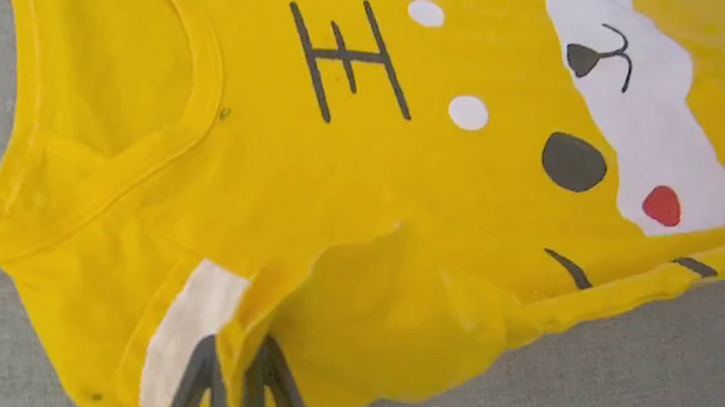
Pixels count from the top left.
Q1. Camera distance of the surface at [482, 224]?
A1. 0.251 m.

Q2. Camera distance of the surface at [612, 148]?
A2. 0.300 m.

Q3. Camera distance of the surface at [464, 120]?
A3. 0.271 m.

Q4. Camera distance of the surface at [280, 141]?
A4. 0.231 m.

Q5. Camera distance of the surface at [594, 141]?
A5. 0.298 m.

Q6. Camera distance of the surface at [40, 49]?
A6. 0.209 m.

